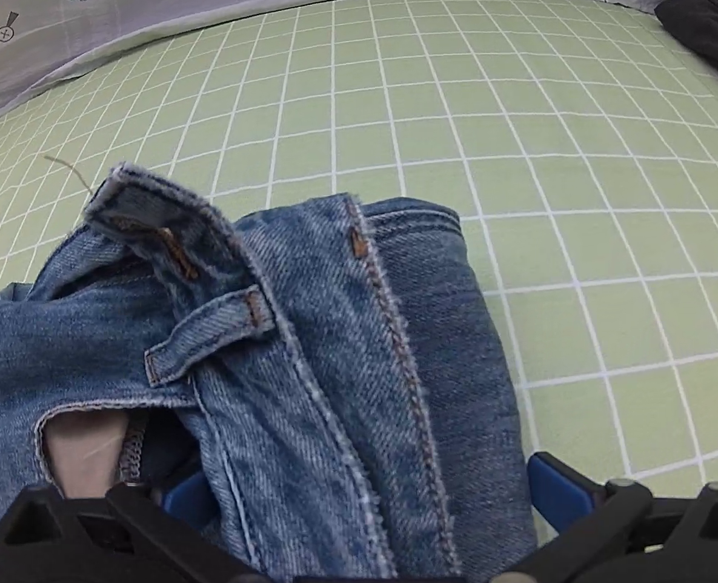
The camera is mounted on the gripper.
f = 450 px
Which of point x=649, y=400 and point x=102, y=419 is at the greater distance from the camera?
Point x=649, y=400.
Which of point x=97, y=201 and point x=366, y=6 is at the greater distance from the camera?
Point x=366, y=6.
Which of point x=46, y=139 and point x=226, y=143 is at the greater distance from the camera?
Point x=46, y=139.
At what distance from the camera does point x=601, y=527 appear? Give it in centimeters.
6.3 centimetres.
what is distance between point x=46, y=139 and point x=366, y=6
Give it in centimeters.
35.4 centimetres.
